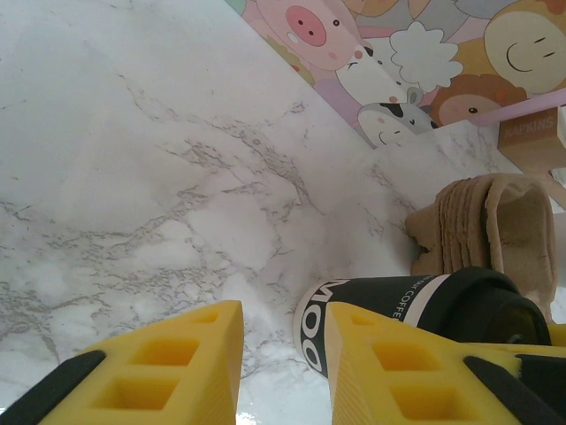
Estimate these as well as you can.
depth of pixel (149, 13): 19 centimetres
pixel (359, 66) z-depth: 22 centimetres
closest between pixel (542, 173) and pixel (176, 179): pixel (176, 179)
